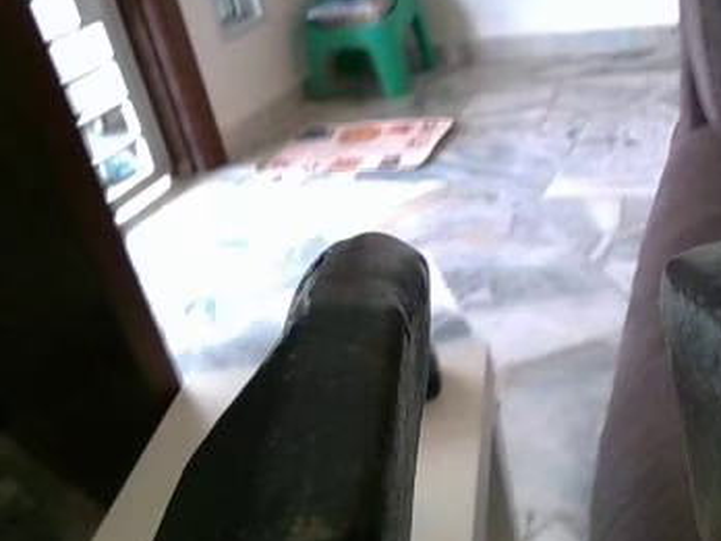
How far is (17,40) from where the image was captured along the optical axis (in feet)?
2.530

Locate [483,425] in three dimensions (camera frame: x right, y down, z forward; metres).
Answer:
(0.113, 0.140, 0.761)

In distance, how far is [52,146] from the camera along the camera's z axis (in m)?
0.806

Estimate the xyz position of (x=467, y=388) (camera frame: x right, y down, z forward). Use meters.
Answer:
(0.104, 0.113, 0.809)

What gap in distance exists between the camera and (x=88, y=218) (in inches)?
32.99

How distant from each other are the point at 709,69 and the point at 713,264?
0.678m

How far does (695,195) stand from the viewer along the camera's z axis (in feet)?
2.056

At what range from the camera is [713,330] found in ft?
0.253

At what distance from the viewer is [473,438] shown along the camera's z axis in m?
0.744

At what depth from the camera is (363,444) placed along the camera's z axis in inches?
2.51

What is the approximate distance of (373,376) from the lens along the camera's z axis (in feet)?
0.229

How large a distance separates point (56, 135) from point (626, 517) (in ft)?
2.093

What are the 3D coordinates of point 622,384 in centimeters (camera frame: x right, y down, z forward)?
(14.5, 6.3, 45.2)

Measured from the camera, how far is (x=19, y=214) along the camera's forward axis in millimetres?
915
